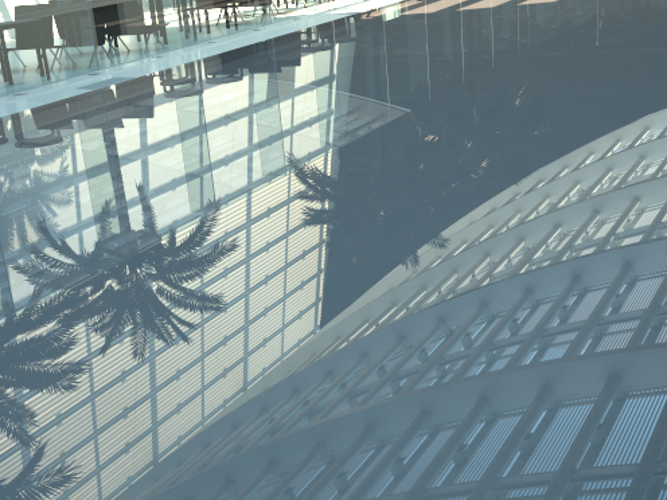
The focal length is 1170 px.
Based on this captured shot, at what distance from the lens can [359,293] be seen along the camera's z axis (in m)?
6.09

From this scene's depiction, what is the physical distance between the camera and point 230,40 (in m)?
20.2

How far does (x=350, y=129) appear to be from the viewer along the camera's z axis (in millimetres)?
10957

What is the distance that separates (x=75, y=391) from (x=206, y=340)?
75 centimetres

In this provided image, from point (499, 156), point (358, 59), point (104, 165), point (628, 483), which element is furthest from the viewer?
point (358, 59)

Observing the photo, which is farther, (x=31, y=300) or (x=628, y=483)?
(x=31, y=300)

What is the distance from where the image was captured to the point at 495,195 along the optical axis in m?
7.94

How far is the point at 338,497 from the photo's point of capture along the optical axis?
3.86m

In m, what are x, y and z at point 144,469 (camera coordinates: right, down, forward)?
(-0.69, 0.80, 4.21)

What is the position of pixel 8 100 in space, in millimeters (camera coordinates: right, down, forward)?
(-4020, -1810, 15071)

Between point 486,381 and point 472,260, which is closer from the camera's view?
point 486,381

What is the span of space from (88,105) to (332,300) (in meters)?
8.92

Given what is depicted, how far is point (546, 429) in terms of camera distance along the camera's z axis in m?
4.26

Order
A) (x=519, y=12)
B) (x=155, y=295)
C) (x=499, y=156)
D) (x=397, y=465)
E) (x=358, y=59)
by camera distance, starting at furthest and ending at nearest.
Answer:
(x=519, y=12), (x=358, y=59), (x=499, y=156), (x=155, y=295), (x=397, y=465)

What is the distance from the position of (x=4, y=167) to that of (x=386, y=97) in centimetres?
407

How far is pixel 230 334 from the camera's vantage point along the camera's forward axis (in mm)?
5644

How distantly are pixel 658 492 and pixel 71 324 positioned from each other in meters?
3.33

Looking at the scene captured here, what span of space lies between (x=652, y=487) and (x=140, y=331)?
288 cm

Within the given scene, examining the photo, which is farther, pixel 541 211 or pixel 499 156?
pixel 499 156

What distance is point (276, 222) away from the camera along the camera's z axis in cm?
777

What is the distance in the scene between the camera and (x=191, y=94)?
47.0 ft

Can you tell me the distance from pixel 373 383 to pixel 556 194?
3361 millimetres

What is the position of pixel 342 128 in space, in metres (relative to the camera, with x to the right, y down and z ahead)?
(0.08, -1.07, 11.06)
